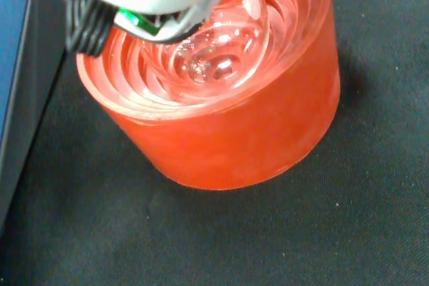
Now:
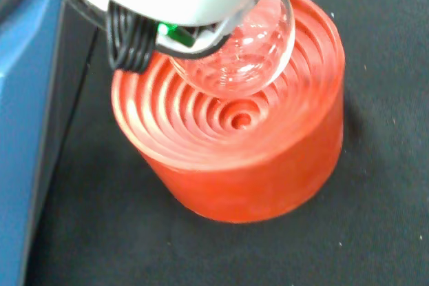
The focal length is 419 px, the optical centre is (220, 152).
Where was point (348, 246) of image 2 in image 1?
[346, 206]
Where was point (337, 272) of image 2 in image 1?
[334, 236]
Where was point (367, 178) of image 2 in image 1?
[367, 131]
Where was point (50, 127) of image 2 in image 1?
[20, 99]
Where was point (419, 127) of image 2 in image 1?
[424, 72]
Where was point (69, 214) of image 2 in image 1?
[43, 193]
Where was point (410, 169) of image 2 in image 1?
[416, 118]
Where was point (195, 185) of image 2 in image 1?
[164, 141]
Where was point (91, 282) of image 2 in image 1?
[63, 262]
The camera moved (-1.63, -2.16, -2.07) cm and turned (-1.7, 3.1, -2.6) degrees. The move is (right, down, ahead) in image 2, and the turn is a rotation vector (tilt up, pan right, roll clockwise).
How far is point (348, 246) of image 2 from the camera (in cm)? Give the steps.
In image 1: (346, 206)
Lens distortion: small
Corrected for the turn = (346, 206) rotated by (1.7, -3.1, 2.6) degrees = (319, 198)
Shift in y = 198 - 246 = -48 px
Pixels from centre = 198 - 152 = 46 px
Depth = (focal length × move down - pixels from centre × move ahead) / shift = (419 × (-2.16) - 46 × (-2.07)) / (-48) = (-905.04 - (-95.22)) / (-48) = -809.82 / (-48) = 16.9 cm
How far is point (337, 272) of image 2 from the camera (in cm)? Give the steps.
In image 1: (334, 236)
Lens distortion: small
Corrected for the turn = (334, 236) rotated by (1.7, -3.1, 2.6) degrees = (306, 227)
Shift in y = 227 - 272 = -45 px
Pixels from centre = 227 - 152 = 75 px
Depth = (focal length × move down - pixels from centre × move ahead) / shift = (419 × (-2.16) - 75 × (-2.07)) / (-45) = (-905.04 - (-155.25)) / (-45) = -749.79 / (-45) = 16.7 cm
